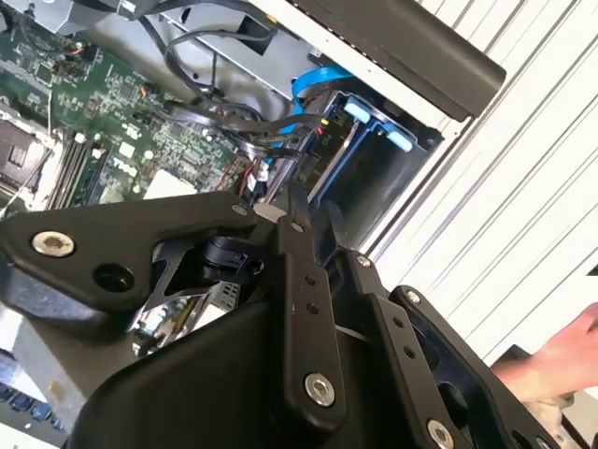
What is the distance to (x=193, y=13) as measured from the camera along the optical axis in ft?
0.857

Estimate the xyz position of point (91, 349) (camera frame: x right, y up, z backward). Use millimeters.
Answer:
(-37, -23, -66)

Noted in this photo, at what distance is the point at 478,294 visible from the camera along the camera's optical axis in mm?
426

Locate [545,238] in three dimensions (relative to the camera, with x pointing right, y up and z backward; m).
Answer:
(0.267, -0.016, -0.395)

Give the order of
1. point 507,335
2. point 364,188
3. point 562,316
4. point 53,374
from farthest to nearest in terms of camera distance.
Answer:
point 562,316, point 507,335, point 364,188, point 53,374

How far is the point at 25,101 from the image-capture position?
37.0 cm

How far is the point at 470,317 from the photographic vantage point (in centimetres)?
43.8

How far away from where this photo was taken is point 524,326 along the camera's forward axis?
441 millimetres

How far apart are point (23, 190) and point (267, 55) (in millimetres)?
321

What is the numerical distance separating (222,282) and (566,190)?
0.401 m

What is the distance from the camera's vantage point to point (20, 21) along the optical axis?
0.343 metres

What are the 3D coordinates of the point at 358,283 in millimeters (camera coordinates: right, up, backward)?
(18, -18, -110)

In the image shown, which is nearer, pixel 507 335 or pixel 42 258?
pixel 42 258

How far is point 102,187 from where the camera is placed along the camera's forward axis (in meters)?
0.397

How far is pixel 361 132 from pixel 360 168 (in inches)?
3.90

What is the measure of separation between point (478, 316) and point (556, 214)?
0.143m

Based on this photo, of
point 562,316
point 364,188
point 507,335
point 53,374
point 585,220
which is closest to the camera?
point 53,374

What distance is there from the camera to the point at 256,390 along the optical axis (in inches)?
2.65

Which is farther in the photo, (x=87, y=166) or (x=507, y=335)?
(x=507, y=335)

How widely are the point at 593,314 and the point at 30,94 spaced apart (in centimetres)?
78.0

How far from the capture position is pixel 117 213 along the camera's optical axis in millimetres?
84

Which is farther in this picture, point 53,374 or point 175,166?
point 175,166

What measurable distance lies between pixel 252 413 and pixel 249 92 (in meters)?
0.344
